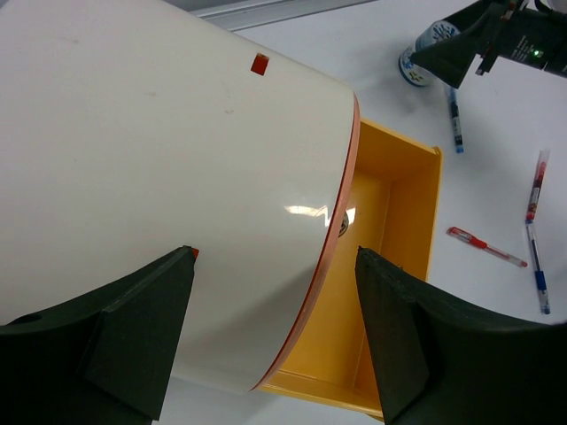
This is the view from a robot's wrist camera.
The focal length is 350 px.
> How far would my fingertips travel in a straight line to get to the red pen @ (455,232)?
[1] 43.4 centimetres [2] 22.5 centimetres
[1]
